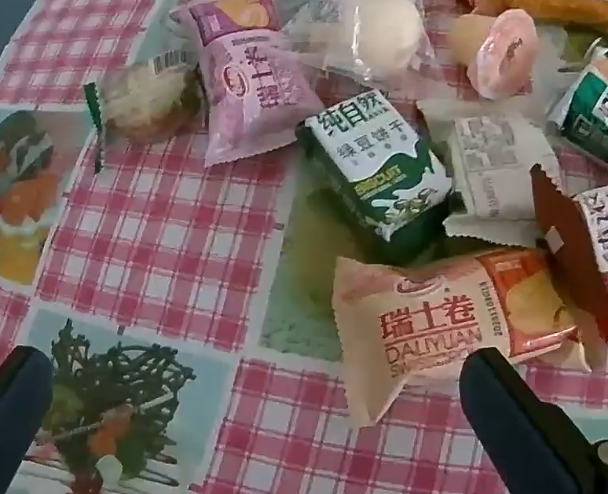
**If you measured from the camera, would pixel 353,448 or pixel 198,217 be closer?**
pixel 353,448

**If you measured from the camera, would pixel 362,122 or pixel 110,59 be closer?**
pixel 362,122

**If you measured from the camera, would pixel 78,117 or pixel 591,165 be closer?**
pixel 591,165

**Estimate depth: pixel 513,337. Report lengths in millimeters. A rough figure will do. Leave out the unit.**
162

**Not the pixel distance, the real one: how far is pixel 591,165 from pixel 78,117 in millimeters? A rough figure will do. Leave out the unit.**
302

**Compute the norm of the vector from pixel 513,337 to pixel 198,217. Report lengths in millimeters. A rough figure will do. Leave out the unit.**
157

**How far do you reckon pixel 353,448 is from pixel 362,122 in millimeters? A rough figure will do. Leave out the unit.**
140

